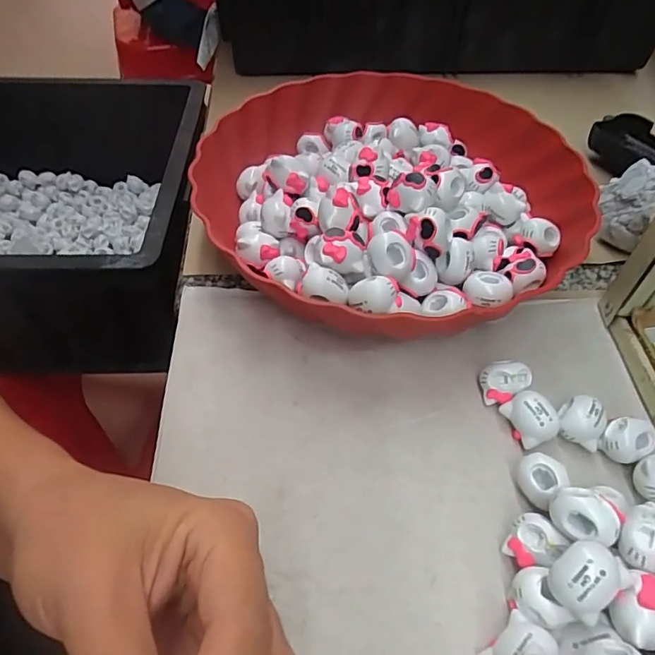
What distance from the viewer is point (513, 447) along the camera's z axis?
0.259m

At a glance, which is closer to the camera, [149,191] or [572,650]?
[572,650]

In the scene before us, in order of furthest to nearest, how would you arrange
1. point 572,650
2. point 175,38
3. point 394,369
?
1. point 175,38
2. point 394,369
3. point 572,650

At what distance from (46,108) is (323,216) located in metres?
0.616

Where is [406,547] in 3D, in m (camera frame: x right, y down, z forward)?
(0.035, 0.098, 0.227)

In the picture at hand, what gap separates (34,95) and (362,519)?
28.74 inches

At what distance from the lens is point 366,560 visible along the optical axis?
0.224m

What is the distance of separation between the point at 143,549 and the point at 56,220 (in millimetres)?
677

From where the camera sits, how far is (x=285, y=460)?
251mm

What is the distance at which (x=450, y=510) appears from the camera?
237 mm

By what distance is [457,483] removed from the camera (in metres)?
0.246

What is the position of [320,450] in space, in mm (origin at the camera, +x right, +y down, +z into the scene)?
(-4, 62, 255)

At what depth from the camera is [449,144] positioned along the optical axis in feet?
1.194

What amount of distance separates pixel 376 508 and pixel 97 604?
0.137 m

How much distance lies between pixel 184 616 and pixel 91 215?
2.212ft

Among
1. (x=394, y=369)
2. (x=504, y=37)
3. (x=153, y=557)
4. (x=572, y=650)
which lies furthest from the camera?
(x=504, y=37)

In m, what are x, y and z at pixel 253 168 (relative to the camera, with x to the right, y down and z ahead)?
(-0.051, -0.110, 0.352)

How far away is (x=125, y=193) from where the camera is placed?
0.747 m

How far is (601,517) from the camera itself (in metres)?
0.201

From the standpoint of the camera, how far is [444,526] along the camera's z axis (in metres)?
0.233

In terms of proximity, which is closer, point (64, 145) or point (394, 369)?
point (394, 369)

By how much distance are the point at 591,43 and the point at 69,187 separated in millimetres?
678

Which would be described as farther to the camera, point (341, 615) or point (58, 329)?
point (58, 329)
